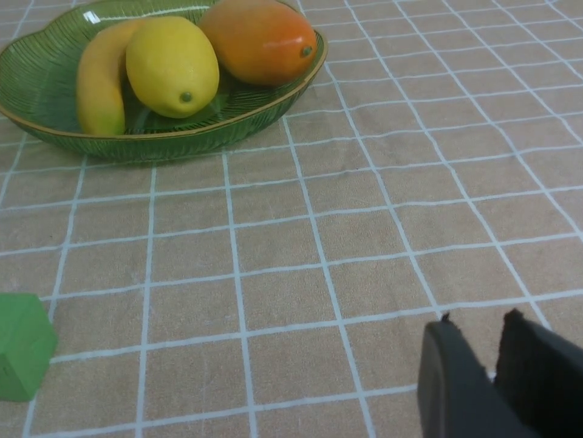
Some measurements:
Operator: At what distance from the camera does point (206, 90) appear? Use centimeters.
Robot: 35.7 cm.
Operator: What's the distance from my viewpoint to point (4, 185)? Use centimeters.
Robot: 36.2 cm.
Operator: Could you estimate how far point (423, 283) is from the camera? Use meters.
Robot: 0.291 m.
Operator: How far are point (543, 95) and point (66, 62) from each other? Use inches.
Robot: 15.2 in.
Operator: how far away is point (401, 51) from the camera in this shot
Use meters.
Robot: 0.497 m.
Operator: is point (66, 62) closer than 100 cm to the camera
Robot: Yes.
